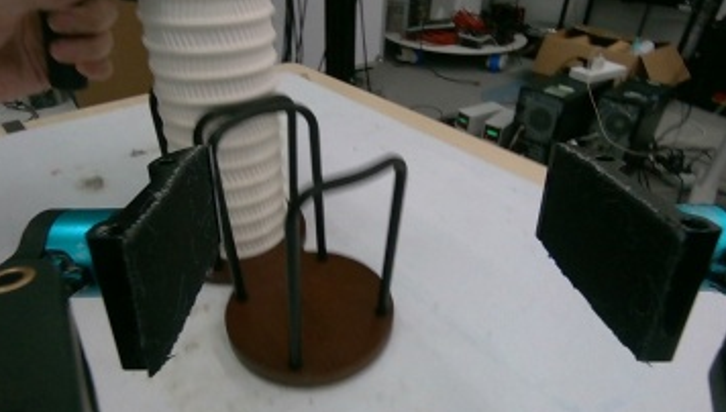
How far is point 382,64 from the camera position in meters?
2.838

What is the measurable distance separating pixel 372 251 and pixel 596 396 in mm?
170

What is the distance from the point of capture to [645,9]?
278.5 centimetres

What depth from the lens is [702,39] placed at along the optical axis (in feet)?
7.926

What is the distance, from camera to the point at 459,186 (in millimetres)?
432

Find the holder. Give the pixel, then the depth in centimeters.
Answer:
(310, 327), 26.9 centimeters

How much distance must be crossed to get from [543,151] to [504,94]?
0.993m

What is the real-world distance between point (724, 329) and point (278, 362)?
0.939ft

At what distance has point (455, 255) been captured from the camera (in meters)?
0.347

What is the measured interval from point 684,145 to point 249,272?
2255 millimetres

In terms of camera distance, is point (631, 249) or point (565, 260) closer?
point (631, 249)

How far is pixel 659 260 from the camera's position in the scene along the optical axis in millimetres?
76

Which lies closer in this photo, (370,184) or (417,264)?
(417,264)

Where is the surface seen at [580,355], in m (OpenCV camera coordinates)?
(0.131, 0.091, 0.275)

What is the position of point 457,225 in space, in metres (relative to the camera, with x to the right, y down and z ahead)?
(0.080, 0.016, 0.380)

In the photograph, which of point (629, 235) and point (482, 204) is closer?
point (629, 235)

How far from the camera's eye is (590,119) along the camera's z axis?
5.298 feet

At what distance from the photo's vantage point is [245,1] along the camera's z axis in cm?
23.6
